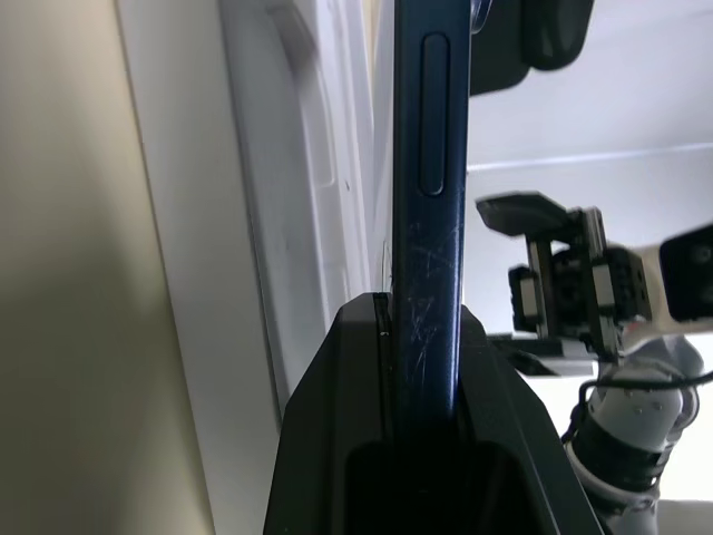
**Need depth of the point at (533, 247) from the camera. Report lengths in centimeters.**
23.6

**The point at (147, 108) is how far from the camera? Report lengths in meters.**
0.085

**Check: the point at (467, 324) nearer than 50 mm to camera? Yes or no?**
no

